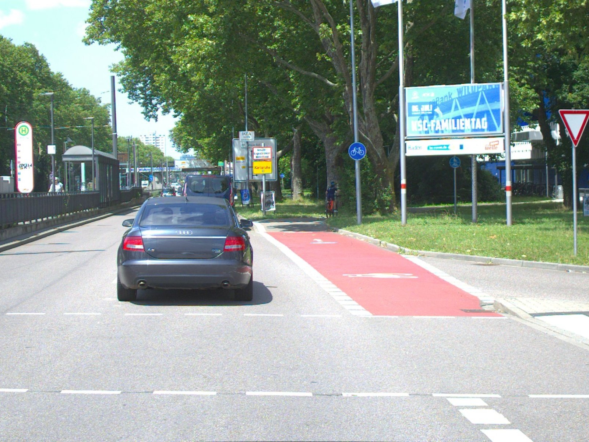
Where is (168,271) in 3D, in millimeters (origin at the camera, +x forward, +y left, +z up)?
(15896, 1595, -631)

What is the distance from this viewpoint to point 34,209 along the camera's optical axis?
37387mm

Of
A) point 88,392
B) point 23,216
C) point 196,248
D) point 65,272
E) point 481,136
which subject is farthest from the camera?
point 481,136

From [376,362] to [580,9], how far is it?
21.8 meters

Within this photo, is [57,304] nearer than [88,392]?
No

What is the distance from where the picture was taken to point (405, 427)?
8.23 meters

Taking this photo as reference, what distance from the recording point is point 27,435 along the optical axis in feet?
25.2

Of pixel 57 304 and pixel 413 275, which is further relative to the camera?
pixel 413 275

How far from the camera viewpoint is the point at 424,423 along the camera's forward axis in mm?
8319

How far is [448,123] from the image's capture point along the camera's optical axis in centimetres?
3860

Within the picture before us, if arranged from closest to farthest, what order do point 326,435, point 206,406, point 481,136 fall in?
point 326,435, point 206,406, point 481,136

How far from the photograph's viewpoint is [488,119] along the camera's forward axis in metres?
38.1

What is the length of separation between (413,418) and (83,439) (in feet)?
7.45

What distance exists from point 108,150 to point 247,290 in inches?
1964

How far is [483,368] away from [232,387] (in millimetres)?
2450

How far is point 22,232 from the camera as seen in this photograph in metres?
34.0

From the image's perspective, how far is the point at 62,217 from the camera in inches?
1693

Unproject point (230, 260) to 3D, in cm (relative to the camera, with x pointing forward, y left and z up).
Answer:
(1598, 81, -50)

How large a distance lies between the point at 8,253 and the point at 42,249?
1.85m

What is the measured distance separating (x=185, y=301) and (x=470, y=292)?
4788mm

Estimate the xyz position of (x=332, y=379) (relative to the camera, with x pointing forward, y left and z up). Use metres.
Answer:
(10.27, -0.31, -1.28)

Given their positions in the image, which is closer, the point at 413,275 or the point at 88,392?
the point at 88,392

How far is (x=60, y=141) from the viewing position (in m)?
47.0
